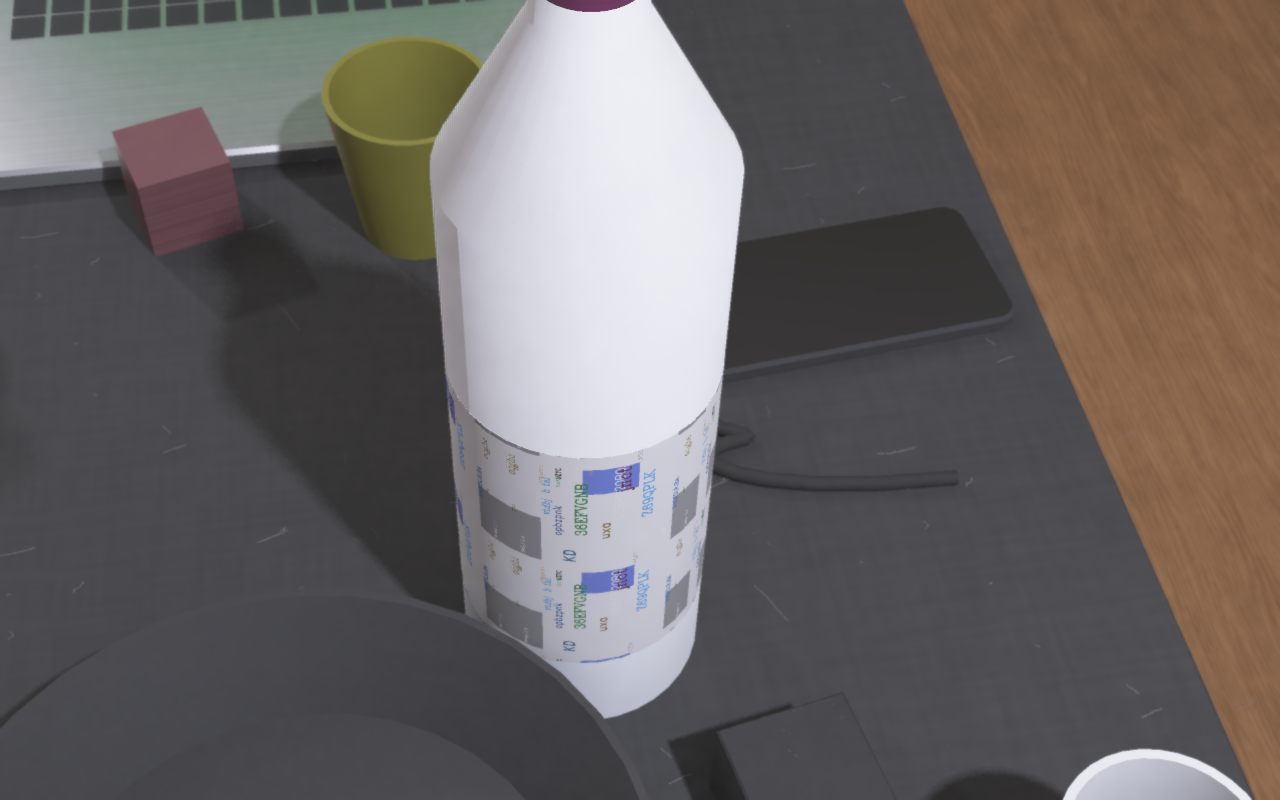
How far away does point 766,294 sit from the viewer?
75.8 centimetres

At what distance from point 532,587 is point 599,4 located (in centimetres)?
21.8

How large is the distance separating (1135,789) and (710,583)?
18.9cm

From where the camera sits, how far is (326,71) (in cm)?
84.2

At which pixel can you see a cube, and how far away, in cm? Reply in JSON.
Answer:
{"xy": [178, 181], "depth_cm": 74.7}

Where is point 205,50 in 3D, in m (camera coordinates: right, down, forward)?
(-0.217, -0.175, 0.850)

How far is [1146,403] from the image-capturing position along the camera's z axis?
1.543 m

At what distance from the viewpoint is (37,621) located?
0.644m

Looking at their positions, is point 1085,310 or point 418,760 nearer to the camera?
point 418,760

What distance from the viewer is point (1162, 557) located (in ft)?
4.696

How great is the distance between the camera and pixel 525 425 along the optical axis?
50.0 centimetres

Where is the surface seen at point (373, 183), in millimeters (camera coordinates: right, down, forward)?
(-115, -94, 735)

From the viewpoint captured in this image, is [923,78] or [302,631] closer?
[302,631]

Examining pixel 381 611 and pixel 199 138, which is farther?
pixel 199 138

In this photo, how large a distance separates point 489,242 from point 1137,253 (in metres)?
1.332

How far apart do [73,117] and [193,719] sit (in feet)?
1.127

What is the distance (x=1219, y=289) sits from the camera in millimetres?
1641

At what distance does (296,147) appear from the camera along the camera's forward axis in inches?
31.77
